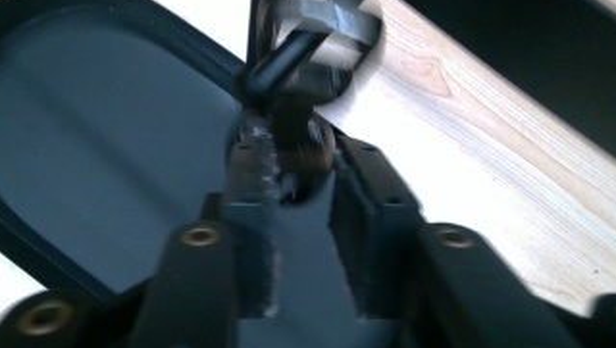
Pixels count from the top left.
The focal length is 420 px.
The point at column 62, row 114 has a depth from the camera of 23 centimeters.
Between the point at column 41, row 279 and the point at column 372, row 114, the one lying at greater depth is the point at column 372, row 114.
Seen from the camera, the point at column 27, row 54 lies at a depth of 23 centimeters.
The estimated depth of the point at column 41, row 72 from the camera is 23 centimeters.
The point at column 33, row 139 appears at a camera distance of 23 centimeters.
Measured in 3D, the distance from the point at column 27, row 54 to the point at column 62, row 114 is 4 centimeters.
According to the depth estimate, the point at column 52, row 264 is 22 centimeters from the camera.
